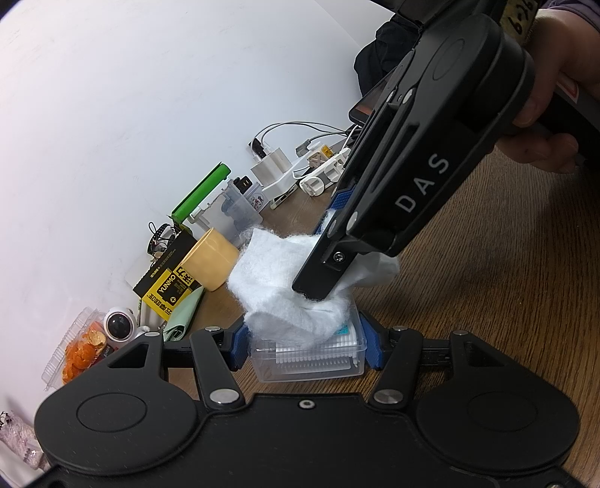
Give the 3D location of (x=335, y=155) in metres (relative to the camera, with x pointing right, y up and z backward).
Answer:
(0.046, 0.147, -0.429)

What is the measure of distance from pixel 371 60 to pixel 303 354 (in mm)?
1168

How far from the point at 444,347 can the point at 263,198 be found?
0.665m

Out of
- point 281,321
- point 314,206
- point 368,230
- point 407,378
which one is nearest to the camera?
point 407,378

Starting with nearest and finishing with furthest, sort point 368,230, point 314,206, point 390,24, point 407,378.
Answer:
1. point 407,378
2. point 368,230
3. point 314,206
4. point 390,24

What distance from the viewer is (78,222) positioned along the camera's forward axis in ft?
1.760

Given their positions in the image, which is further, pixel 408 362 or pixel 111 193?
pixel 111 193

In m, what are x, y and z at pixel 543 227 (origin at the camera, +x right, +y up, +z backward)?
(0.133, 0.012, -0.116)

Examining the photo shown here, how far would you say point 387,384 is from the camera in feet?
0.221

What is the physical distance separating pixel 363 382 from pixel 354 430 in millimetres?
82

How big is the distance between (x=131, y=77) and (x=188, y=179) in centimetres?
38.1

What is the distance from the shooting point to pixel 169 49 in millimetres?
633

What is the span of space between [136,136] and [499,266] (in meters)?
0.806

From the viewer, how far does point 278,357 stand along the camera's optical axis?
0.419ft

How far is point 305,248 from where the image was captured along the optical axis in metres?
0.144

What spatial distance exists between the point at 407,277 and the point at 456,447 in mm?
140

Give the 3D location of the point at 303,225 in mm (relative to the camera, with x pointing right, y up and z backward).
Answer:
(-4, 32, -394)

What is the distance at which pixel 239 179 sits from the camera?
0.721 metres

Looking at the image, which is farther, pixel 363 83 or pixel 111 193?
pixel 363 83

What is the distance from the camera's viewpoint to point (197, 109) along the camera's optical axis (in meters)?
0.698

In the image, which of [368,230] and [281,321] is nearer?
[368,230]

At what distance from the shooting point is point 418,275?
168 millimetres

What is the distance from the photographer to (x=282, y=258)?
0.145 m
